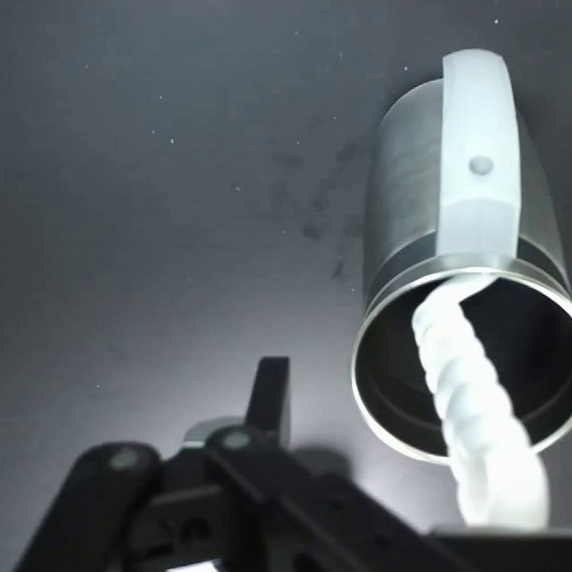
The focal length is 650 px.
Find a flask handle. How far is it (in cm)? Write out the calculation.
Position in the image: (482, 142)
Edge pixels: (440, 154), (520, 156)
Span in pixels = sqrt((520 - 440)^2 + (156 - 154)^2) = 80 px
True span: about 2.6 cm
Distance = focal length * true span / span in pixels = 650 * 2.6 / 80 = 21.1 cm
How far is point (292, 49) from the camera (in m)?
0.399
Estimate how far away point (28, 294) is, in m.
0.523
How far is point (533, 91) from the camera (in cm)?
39.7
